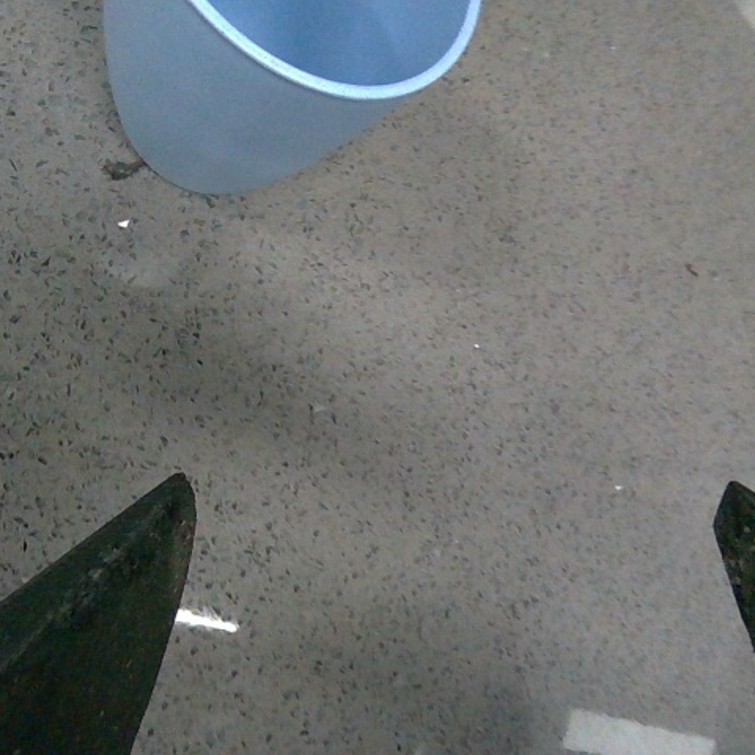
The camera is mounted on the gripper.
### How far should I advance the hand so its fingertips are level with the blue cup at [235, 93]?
62 millimeters

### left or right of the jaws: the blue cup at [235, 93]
left

